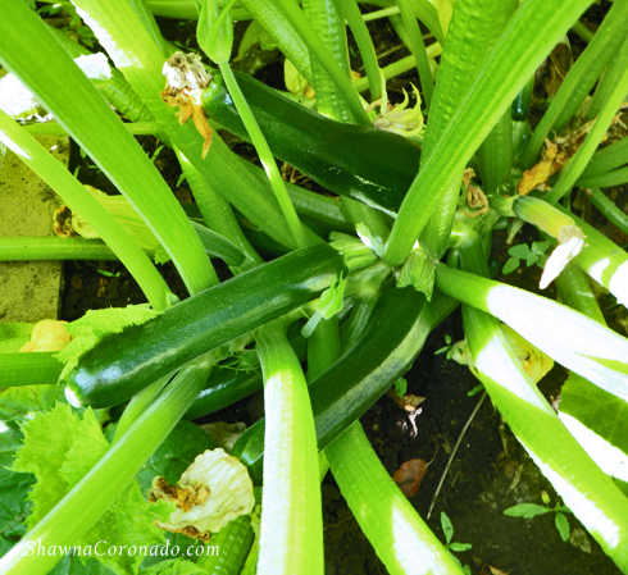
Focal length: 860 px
How wide is the dark green zucchini seen at (200, 327), so I know how far to open the claw?
A) 107 mm
B) 21 mm
C) 62 mm
D) 36 mm
D
check: width of the wilted yellow flower seen at (206, 494) < 80 mm?
A) No
B) Yes
B
What is the longest measurement of the broken leaf stem seen at (454, 452)?
A) 126 mm
B) 460 mm
C) 241 mm
A
Edge to edge, how wide is the zucchini leaf stalk seen at (287, 464)?
A) 31 mm
B) 15 mm
A
Give me the width of the hollow ribbed stem seen at (264, 155), please. Report lengths in mm.
8 mm
